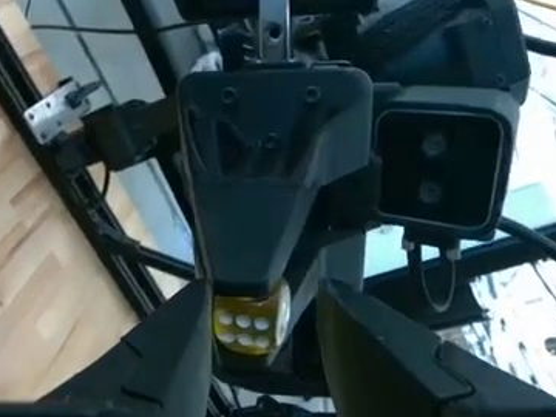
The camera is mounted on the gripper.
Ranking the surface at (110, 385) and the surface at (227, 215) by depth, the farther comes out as the surface at (227, 215).
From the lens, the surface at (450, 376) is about 0.067 m away.
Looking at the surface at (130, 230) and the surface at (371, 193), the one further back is the surface at (130, 230).
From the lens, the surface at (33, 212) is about 0.634 m away.
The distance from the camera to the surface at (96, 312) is 0.701 m.
